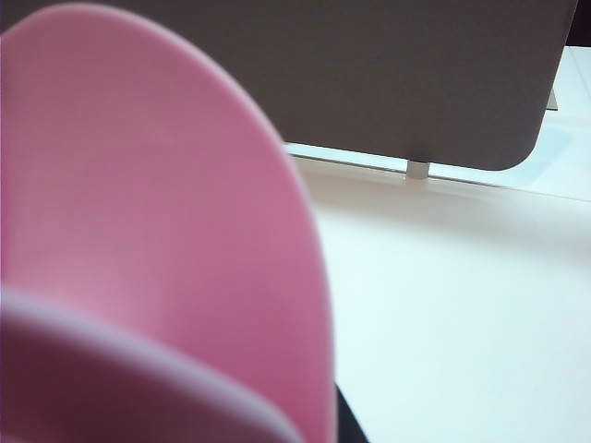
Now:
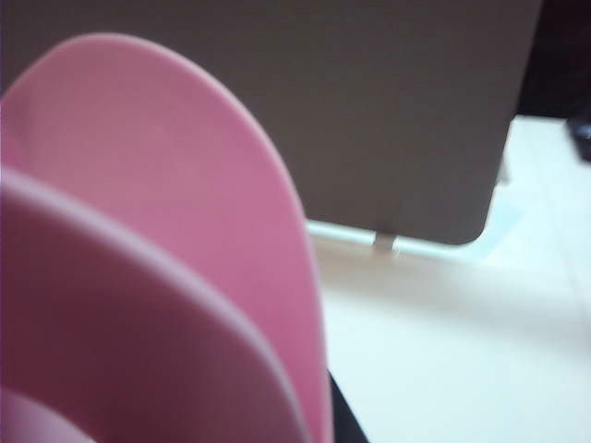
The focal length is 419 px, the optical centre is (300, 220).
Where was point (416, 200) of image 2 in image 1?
[456, 116]
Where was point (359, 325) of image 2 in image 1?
[389, 251]
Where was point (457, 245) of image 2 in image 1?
[500, 168]
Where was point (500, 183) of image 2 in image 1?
[548, 109]
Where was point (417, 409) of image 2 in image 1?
[455, 336]
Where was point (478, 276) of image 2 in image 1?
[523, 202]
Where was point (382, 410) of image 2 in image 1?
[416, 336]
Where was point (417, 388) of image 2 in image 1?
[455, 315]
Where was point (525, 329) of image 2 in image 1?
[578, 256]
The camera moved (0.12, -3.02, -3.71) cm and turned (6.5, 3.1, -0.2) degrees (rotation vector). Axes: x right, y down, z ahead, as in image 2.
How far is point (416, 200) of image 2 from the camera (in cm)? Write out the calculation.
Same point in image 1: (456, 116)
Lens distortion: small
Corrected for the turn = (456, 116) rotated by (-6.5, -3.1, 0.2) degrees = (428, 167)
Parallax in y = 167 − 200 = -33 px
Pixels from centre = 167 − 220 = -53 px
Depth = (focal length × move down − pixels from centre × move ahead) / parallax = (419 × (-3.02) − (-53) × (-3.71)) / (-33) = (-1265.38 − 196.63) / (-33) = -1462.01 / (-33) = 44.3 cm
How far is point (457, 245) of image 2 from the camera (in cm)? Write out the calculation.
Same point in image 1: (500, 168)
Lens distortion: small
Corrected for the turn = (500, 168) rotated by (-6.5, -3.1, 0.2) degrees = (472, 217)
Parallax in y = 217 − 245 = -28 px
Pixels from centre = 217 − 220 = -3 px
Depth = (focal length × move down − pixels from centre × move ahead) / parallax = (419 × (-3.02) − (-3) × (-3.71)) / (-28) = (-1265.38 − 11.13) / (-28) = -1276.51 / (-28) = 45.6 cm
